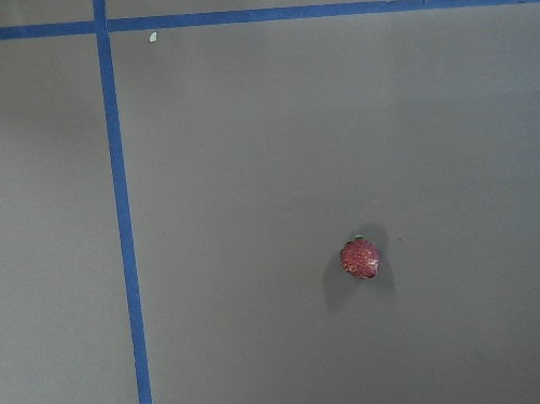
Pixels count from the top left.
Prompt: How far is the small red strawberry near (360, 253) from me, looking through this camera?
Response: About 15 inches.

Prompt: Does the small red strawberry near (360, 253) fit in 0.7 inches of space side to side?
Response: No.

